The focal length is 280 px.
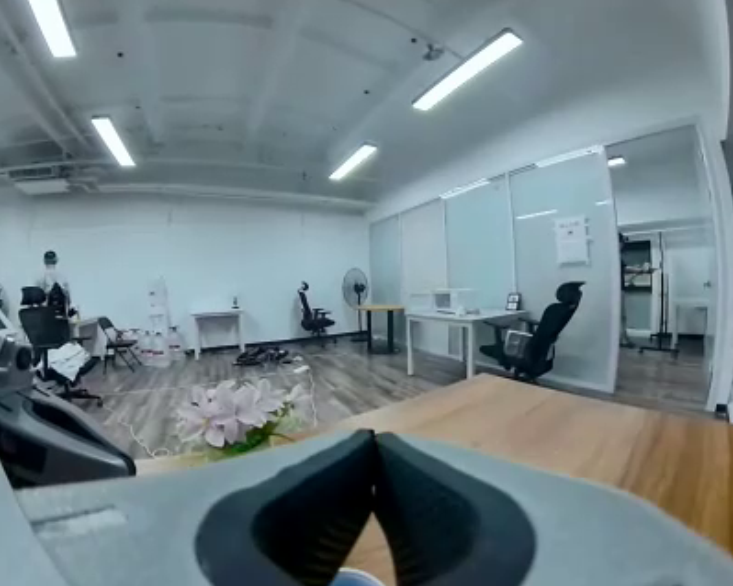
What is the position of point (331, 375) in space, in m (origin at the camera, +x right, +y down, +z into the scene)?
(-0.433, 1.023, 3.336)

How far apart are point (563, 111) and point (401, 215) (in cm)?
305.0

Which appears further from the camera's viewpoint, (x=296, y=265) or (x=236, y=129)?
(x=296, y=265)

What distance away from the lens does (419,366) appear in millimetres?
3612

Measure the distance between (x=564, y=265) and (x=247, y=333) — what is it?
16.030ft

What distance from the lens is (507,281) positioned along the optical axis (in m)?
3.117

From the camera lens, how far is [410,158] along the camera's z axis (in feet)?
14.982

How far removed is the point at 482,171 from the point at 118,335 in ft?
19.043

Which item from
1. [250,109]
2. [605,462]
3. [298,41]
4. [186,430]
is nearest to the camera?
[186,430]

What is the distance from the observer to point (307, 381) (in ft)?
10.351

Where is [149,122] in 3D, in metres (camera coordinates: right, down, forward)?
(-3.217, -2.535, 3.129)

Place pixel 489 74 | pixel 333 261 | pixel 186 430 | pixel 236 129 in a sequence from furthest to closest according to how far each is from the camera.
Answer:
pixel 333 261 → pixel 236 129 → pixel 489 74 → pixel 186 430

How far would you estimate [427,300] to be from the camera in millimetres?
3282

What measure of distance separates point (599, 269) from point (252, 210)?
5.362 m

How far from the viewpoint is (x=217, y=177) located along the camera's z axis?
179.90 inches

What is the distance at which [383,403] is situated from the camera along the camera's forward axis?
2.500 metres

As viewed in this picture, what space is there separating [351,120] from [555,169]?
3082mm

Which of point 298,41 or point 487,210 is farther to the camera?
point 487,210

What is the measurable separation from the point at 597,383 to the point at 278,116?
543.8cm

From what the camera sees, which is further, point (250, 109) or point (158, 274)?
point (158, 274)

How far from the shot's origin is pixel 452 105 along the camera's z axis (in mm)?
3443

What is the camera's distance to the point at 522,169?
2833mm

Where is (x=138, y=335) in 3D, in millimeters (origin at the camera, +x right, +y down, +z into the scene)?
(-3563, 654, 3623)
